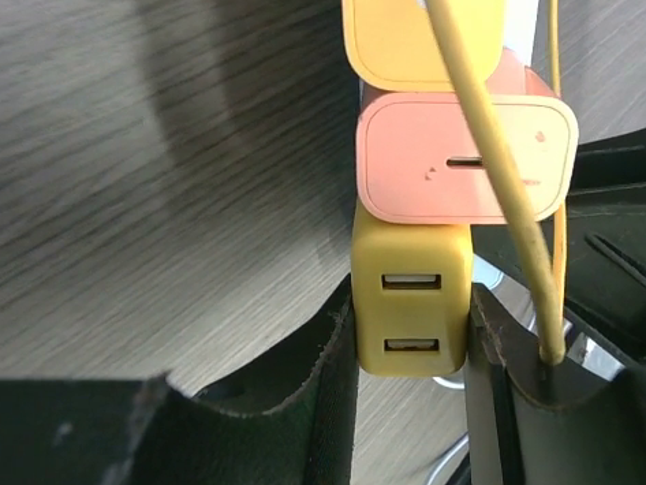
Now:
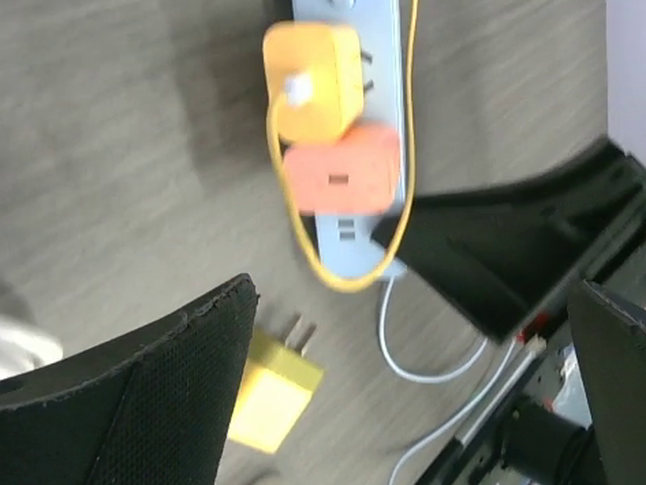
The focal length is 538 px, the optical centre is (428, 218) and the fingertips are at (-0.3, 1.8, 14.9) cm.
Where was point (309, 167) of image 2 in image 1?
[419, 134]
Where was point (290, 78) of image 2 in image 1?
out of view
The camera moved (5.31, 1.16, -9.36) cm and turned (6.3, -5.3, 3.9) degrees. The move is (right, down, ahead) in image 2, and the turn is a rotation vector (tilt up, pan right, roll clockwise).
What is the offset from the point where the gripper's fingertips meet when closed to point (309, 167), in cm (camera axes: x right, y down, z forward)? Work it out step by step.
Match in image 1: (419, 134)
Lens distortion: small
Corrected for the turn = (419, 134) rotated by (-6.3, 5.3, -3.9) degrees = (465, 193)
Parallax in x = 465 - 309 = 156 px
Pixels from centre = 465 - 428 = 37 px
Depth = (focal length * move right - pixels from centre * move ahead) / parallax = (538 * 5.31 - 37 * (-9.36)) / 156 = (2856.78 - (-346.32)) / 156 = 3203.1 / 156 = 20.5 cm
Right of the camera = (x - centre x) * depth / focal length = (309 - 428) * 20.5 / 538 = -4.5 cm
Down from the camera = (y - centre y) * depth / focal length = (167 - 218) * 20.5 / 538 = -1.9 cm
From the fingertips = (right, down, depth) - fingertips = (-4.5, -1.9, 20.5) - (-0.3, 1.8, 14.9) = (-4.2, -3.7, 5.6) cm
Between the fingers? no
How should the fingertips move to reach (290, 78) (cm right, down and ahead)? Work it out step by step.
Match in image 1: out of view, so can't triangulate
Estimated depth: about 18.7 cm
Right of the camera = (x - centre x) * depth / focal length = (290 - 428) * 18.7 / 538 = -4.8 cm
Down from the camera = (y - centre y) * depth / focal length = (78 - 218) * 18.7 / 538 = -4.9 cm
From the fingertips = (right, down, depth) - fingertips = (-4.8, -4.9, 18.7) - (-0.3, 1.8, 14.9) = (-4.5, -6.7, 3.8) cm
Between the fingers? no
